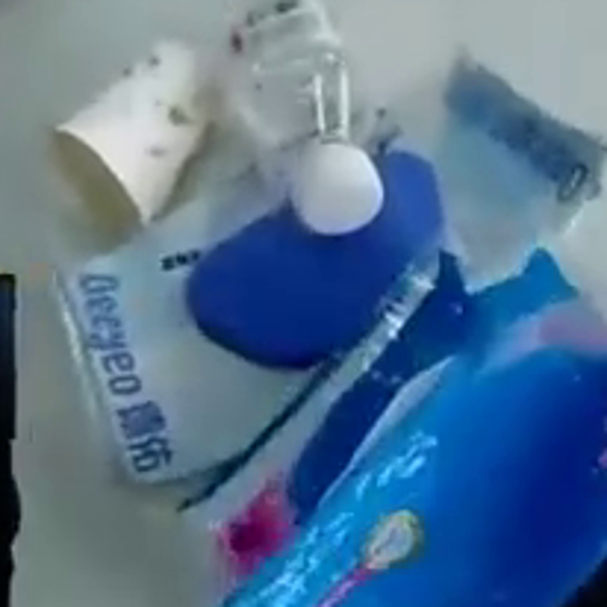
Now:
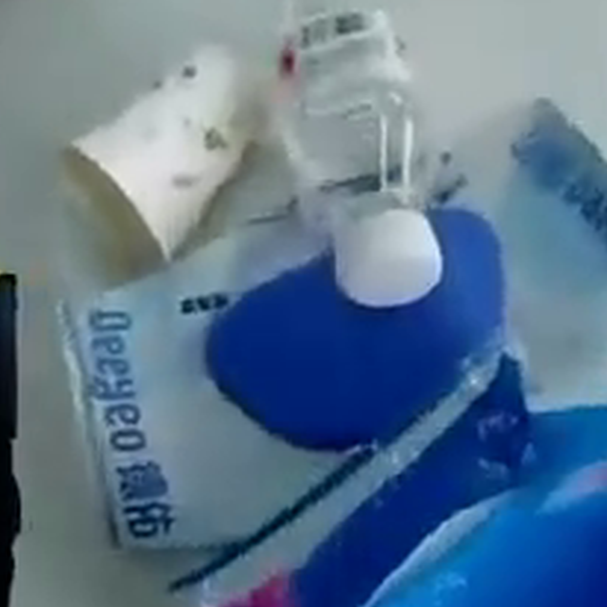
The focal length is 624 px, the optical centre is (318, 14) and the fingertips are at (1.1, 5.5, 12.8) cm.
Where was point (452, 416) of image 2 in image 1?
[406, 315]
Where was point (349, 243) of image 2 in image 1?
[301, 181]
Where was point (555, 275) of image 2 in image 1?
[490, 197]
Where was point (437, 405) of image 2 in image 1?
[392, 308]
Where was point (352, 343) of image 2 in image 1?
[313, 270]
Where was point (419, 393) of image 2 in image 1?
[376, 301]
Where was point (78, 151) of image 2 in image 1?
[63, 133]
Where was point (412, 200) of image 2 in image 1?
[351, 139]
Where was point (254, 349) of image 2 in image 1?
[230, 289]
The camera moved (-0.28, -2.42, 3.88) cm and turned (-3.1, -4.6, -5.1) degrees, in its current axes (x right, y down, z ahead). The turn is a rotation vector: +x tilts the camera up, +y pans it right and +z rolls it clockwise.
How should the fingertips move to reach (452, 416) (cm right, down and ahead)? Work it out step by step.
In image 1: (406, 315)
Lens distortion: too large to triangulate
Depth by eye ≈ 14.8 cm
Right of the camera ≈ 3.8 cm
Down from the camera ≈ 11.5 cm
From the fingertips = (right, down, depth) - fingertips = (3.8, 11.5, 14.8) - (1.1, 5.5, 12.8) = (2.7, 6.0, 2.0) cm
Between the fingers? no
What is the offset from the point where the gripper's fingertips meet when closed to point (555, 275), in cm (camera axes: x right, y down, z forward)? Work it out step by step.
In image 1: (490, 197)
Lens distortion: too large to triangulate
Depth by eye ≈ 18.3 cm
Right of the camera ≈ 7.9 cm
Down from the camera ≈ 8.6 cm
From the fingertips = (right, down, depth) - fingertips = (7.9, 8.6, 18.3) - (1.1, 5.5, 12.8) = (6.8, 3.1, 5.5) cm
Between the fingers? no
